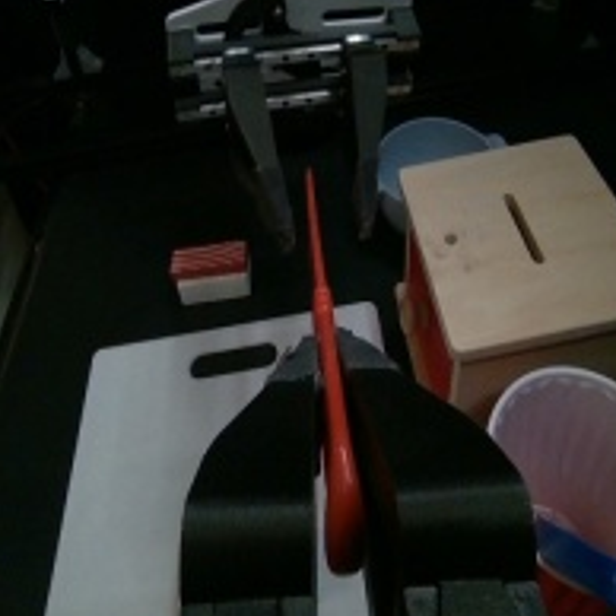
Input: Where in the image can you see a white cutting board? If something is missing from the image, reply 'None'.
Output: [150, 500]
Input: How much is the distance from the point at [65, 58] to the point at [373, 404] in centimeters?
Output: Looks like 75.0 centimeters.
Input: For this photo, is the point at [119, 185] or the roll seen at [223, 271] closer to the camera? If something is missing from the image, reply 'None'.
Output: None
